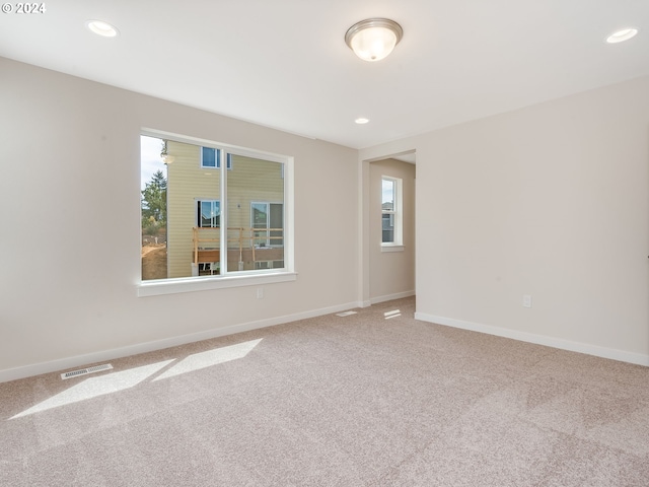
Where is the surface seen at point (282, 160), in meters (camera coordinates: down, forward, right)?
(-1.13, 4.58, -0.57)

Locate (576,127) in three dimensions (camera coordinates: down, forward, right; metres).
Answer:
(-1.13, 3.27, 2.45)

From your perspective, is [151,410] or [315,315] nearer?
[151,410]

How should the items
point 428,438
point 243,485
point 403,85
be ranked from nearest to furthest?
point 243,485 → point 428,438 → point 403,85

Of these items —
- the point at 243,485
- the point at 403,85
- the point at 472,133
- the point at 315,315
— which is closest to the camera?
the point at 243,485

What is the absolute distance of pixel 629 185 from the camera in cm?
300

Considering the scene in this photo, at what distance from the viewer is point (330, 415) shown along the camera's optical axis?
2.12 metres

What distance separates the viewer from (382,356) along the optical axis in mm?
3174

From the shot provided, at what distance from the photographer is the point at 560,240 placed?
339 cm

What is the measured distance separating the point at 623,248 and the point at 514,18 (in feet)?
7.48

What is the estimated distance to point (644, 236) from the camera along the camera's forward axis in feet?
9.60

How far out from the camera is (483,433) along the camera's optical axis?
1900mm

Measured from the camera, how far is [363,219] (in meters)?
5.37

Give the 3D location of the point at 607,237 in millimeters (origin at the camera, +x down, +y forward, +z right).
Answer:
(-52, 3109, 2622)

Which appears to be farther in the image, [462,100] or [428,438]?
[462,100]

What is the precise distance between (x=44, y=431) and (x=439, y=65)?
3657mm

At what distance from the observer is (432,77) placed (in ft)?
9.54

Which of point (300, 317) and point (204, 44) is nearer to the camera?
point (204, 44)

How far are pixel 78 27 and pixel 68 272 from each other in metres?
1.88

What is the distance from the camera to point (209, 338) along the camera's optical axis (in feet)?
12.2

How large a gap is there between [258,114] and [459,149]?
246 centimetres

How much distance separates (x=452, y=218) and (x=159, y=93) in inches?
140

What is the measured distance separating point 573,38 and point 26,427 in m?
4.30
